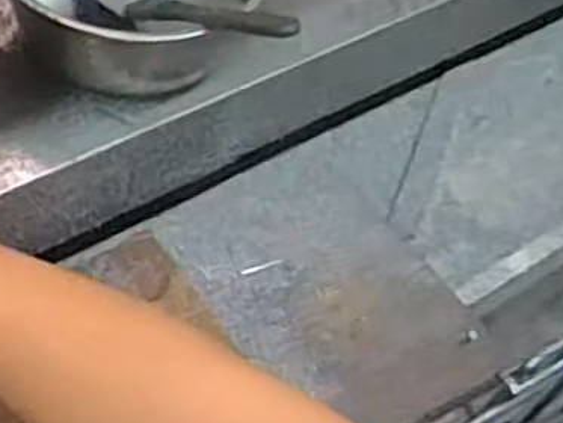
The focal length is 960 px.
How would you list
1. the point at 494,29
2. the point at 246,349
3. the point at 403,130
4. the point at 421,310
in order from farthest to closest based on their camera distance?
1. the point at 403,130
2. the point at 494,29
3. the point at 421,310
4. the point at 246,349

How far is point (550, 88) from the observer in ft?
3.196

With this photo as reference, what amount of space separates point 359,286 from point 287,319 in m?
0.064

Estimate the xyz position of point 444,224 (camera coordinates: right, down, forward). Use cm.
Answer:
(13.6, 1.1, 84.3)

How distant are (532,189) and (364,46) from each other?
0.224 metres

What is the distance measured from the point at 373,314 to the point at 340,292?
1.05 inches

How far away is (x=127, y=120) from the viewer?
2.174 feet

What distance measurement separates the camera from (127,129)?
25.89 inches

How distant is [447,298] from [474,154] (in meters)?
0.242

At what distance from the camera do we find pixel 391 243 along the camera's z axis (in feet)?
2.344

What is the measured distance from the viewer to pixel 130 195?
69.6cm

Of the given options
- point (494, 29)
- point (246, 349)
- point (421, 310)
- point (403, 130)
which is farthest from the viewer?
point (403, 130)

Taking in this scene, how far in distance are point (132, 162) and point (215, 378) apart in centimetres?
31.9

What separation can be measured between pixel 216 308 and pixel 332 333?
0.262 feet

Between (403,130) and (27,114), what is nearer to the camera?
(27,114)

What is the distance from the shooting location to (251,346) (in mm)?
624

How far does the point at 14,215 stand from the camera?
61.4 centimetres

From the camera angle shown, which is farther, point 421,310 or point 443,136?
point 443,136

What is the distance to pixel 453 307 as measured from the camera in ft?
2.262

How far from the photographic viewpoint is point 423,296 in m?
0.691

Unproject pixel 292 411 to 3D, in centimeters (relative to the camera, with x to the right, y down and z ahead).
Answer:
(0.3, 7.8, 38.0)

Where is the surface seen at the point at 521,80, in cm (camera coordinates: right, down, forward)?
(23.0, -12.7, 97.5)
